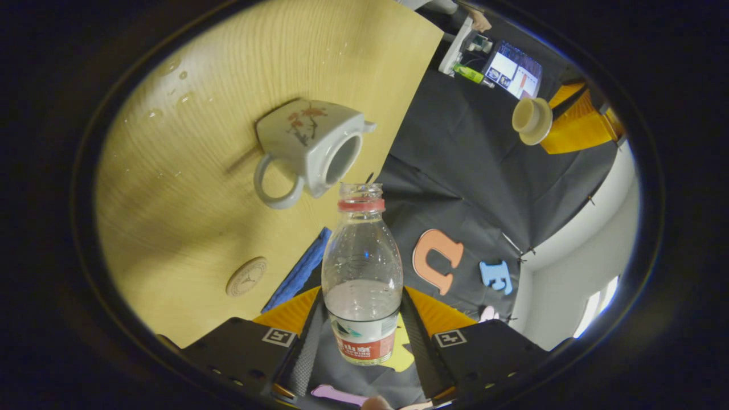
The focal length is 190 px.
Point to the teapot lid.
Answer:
(531, 121)

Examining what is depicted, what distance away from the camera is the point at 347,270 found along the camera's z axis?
0.106 m

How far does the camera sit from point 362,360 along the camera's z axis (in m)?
0.115

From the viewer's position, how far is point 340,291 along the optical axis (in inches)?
4.19

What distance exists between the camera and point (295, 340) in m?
0.063

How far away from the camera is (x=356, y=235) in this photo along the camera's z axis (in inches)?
4.28

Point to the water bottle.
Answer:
[361, 273]

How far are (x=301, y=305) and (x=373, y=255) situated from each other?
0.059 meters

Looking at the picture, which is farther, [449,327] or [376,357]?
[376,357]

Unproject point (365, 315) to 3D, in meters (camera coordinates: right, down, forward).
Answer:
(0.002, 0.065, 0.103)

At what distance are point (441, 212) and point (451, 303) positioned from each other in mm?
478

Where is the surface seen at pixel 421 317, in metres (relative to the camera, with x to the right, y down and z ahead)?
(0.034, 0.061, 0.090)

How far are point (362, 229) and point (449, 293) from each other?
0.796 m

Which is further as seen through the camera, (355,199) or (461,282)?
(461,282)

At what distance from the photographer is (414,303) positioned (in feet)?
0.349

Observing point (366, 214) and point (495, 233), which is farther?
point (495, 233)

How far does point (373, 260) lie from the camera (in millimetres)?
106

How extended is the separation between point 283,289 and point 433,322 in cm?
43.2

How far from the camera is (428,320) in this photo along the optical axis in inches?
3.36

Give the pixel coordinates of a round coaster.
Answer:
(246, 277)
